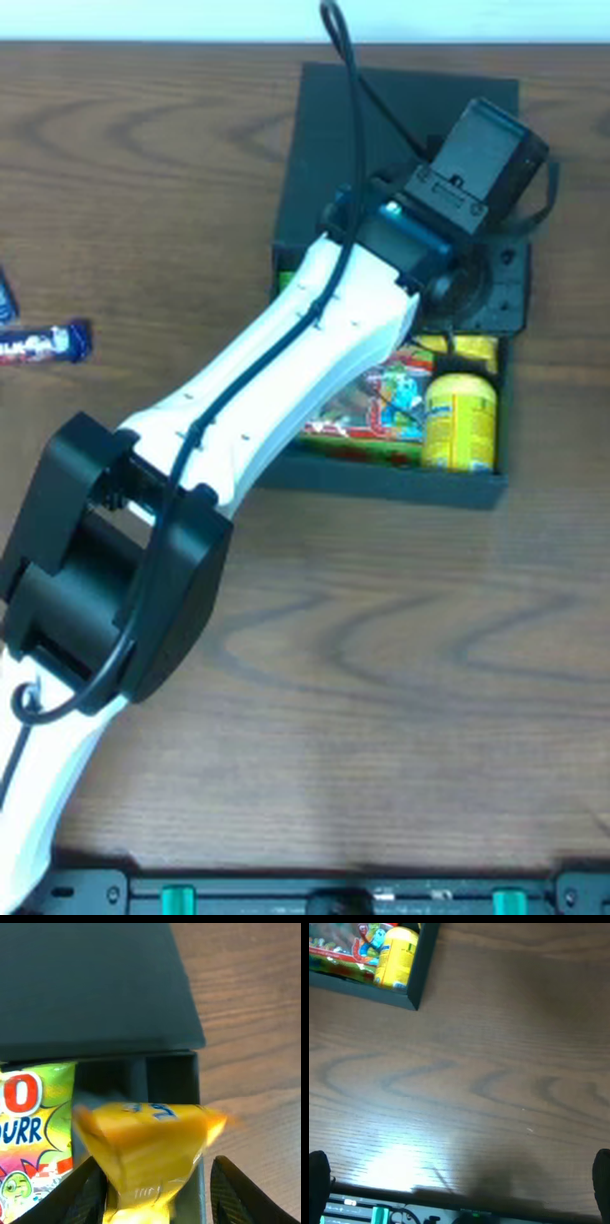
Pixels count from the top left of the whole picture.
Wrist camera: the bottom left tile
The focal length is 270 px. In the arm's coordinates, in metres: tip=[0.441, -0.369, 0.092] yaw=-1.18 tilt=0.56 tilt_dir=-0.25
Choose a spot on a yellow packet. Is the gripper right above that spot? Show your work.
Yellow packet: at (147, 1145)
Spot straight below the gripper: (105, 1120)
Error right in the image ≈ -0.006 m (measured parallel to the ground, though from here the point appears right of the landing spot)
Error up in the image ≈ 0.013 m (measured parallel to the ground, though from here the point appears below the landing spot)
Image right, in the arm's axes = (cos(yaw), sin(yaw)) = (cos(-1.18), sin(-1.18)) = (0.381, -0.925)
Image up, in the arm's axes = (-sin(yaw), cos(yaw)) = (0.925, 0.381)
Move = error right · image right + error up · image up = -0.006 · (0.381, -0.925) + 0.013 · (0.925, 0.381) = (0.010, 0.011) m
New position = tip + move = (0.441, -0.369) + (0.010, 0.011) = (0.451, -0.358) m
Distance to move = √(0.010² + 0.011²) = 0.015 m
Lined up (within 0.02 m)? 0.015 < 0.02, so yes
